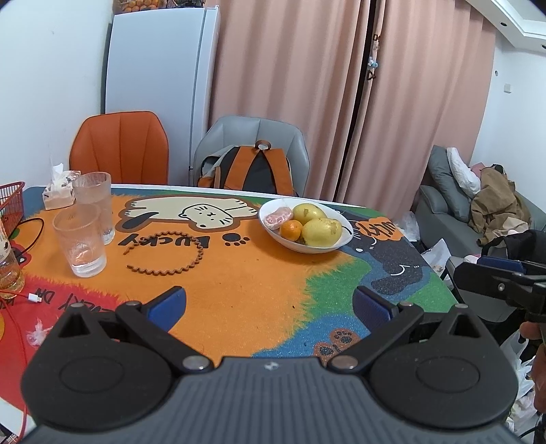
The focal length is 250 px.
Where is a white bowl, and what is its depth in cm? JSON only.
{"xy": [277, 202], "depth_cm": 58.9}
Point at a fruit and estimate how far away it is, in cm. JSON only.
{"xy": [323, 232], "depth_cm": 45.2}
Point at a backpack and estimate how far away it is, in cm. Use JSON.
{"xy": [258, 168], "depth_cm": 93.6}
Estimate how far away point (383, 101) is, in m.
1.541
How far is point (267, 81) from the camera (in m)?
1.462
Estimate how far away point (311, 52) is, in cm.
136.7
